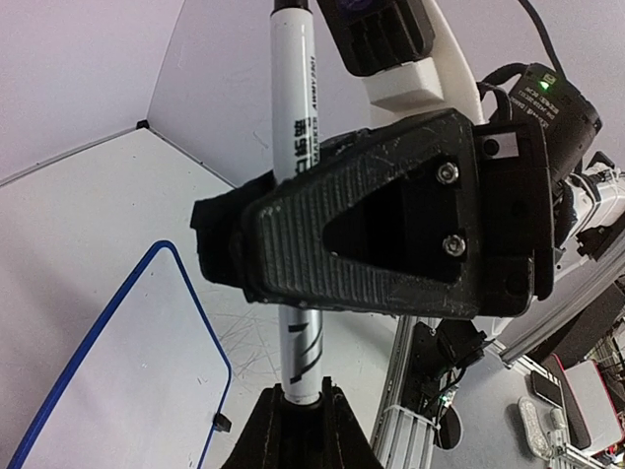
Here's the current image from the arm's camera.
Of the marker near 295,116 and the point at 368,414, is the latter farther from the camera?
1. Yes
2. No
1
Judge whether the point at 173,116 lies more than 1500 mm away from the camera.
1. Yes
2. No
2
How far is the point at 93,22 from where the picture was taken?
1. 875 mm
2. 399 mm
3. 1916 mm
2
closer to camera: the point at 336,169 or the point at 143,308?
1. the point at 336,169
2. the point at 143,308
1
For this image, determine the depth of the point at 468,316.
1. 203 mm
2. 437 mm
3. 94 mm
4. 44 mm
3
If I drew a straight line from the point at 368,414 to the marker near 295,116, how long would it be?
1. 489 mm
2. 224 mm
1
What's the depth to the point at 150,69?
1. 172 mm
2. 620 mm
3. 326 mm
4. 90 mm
2
